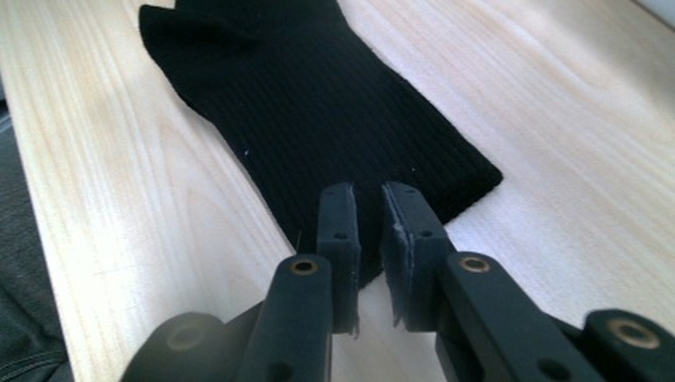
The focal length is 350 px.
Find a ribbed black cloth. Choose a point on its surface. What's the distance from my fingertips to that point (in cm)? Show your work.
Where the fingertips would meet: at (364, 210), depth ≈ 11.2 cm
Ribbed black cloth: at (323, 123), depth ≈ 14.0 cm
Ahead = object depth - fingertip depth = 14.0 - 11.2 = 2.8 cm
Right of the fingertips ≈ -1.4 cm
Down from the fingertips ≈ -3.4 cm
Distance = √(ahead² + right² + down²) = √(2.8² + (-1.4)² + (-3.4)²) = 4.6 cm
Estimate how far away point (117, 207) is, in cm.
15.5
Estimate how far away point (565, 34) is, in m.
0.15
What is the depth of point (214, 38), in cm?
17.2
